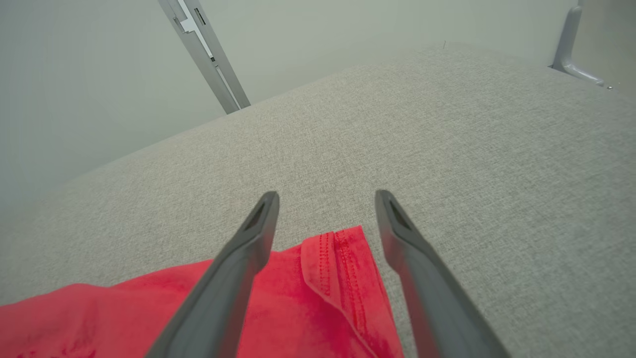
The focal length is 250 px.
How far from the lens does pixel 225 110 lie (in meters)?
0.695

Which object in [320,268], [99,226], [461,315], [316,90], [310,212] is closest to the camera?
[461,315]

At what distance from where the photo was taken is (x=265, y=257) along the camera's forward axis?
0.283 ft

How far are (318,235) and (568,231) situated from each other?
0.148 meters

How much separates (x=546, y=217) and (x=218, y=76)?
69.6cm

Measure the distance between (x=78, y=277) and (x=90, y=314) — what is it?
3.54 inches

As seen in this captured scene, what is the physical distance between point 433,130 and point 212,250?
215 millimetres

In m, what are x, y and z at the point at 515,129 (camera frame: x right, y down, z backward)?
(0.165, -0.041, -0.201)

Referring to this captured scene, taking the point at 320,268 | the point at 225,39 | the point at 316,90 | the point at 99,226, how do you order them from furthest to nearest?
the point at 225,39
the point at 316,90
the point at 99,226
the point at 320,268

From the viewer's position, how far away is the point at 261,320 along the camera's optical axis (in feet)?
0.424

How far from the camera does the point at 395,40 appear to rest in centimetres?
66.6

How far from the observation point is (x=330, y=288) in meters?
0.131

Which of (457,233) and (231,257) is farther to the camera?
(457,233)

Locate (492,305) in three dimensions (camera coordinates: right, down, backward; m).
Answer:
(0.091, 0.066, -0.125)

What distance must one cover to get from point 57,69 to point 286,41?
0.548 meters

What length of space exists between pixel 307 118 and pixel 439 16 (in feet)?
1.987

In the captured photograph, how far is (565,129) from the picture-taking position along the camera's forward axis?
189 mm

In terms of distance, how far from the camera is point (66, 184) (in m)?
0.390

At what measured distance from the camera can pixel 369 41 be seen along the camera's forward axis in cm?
65.5

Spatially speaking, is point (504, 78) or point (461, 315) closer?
point (461, 315)

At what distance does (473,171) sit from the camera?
18.2 centimetres

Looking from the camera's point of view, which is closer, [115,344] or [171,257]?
[115,344]

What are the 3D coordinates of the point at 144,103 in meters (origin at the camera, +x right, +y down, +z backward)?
(-0.456, -0.198, -0.636)
